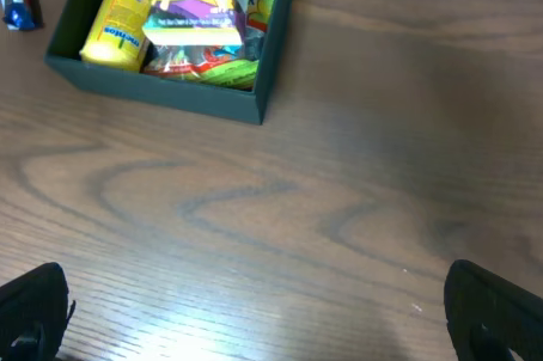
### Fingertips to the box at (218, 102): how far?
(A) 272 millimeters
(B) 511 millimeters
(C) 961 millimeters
A

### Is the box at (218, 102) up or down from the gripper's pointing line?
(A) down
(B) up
A

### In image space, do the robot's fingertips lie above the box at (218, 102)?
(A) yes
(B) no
B

